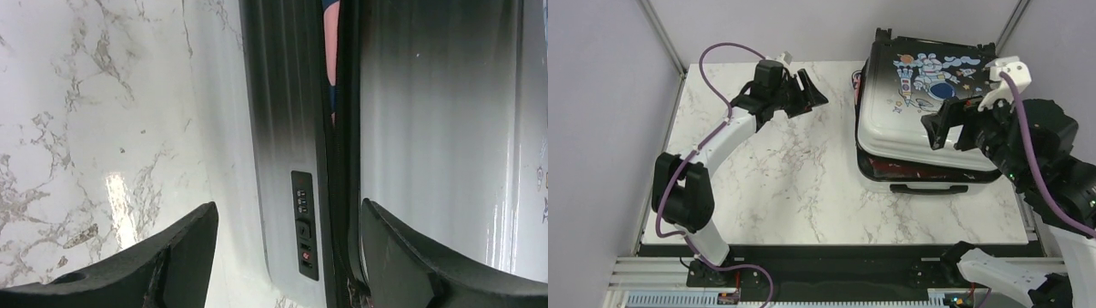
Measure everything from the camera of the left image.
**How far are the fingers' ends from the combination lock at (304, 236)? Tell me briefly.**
Around 17.5 centimeters, I'd say.

